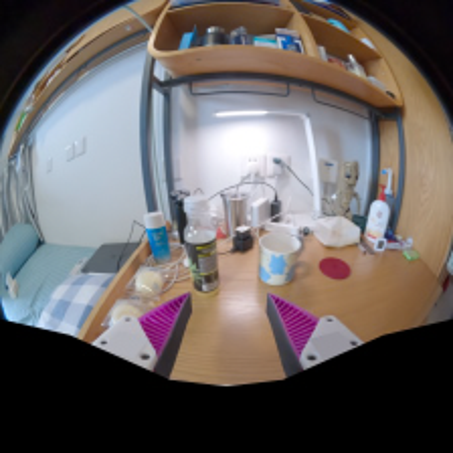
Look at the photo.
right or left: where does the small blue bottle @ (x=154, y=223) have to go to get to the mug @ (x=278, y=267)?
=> right
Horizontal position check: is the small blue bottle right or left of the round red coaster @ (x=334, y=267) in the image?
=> left
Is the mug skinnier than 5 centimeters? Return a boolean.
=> false
